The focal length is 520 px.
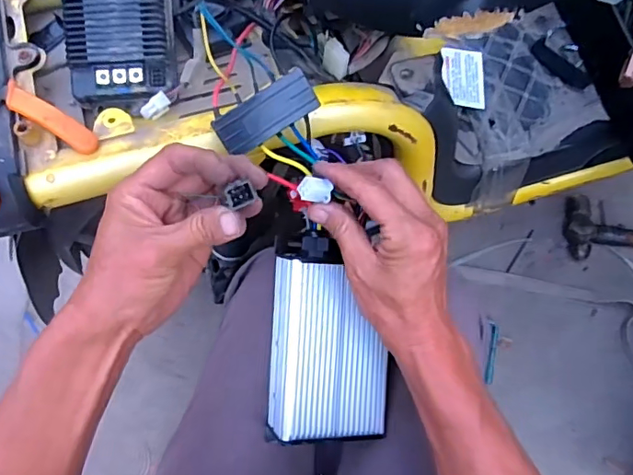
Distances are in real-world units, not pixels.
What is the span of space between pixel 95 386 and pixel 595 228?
891mm

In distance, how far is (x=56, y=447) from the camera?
0.333 meters

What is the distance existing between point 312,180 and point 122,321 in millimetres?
162

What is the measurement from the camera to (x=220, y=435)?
0.469 metres

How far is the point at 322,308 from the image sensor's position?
0.440 metres

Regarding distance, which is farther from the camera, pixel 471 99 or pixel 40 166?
pixel 471 99

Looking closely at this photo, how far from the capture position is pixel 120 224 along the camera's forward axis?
333 mm

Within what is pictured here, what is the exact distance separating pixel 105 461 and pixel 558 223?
900 millimetres

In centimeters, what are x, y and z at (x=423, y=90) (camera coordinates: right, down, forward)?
(9.6, -13.3, 48.3)

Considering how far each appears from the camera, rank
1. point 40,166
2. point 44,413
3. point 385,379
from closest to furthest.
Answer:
point 44,413 < point 40,166 < point 385,379

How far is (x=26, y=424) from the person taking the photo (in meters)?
0.323

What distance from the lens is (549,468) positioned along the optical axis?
0.862 m

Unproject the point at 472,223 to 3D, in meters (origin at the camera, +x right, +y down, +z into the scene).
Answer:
(0.289, -0.026, 1.000)

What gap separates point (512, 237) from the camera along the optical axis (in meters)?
0.992

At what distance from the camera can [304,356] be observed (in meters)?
0.432

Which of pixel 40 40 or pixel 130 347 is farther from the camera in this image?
pixel 40 40

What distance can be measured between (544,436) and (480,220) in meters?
0.383

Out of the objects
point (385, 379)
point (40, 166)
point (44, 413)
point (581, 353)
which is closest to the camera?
point (44, 413)

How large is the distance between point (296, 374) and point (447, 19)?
0.932ft

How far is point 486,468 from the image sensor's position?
345 millimetres

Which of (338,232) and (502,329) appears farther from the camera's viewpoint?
(502,329)

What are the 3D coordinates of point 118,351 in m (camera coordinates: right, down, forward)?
(-0.135, 0.078, 0.347)

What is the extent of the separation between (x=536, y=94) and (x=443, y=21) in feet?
1.243
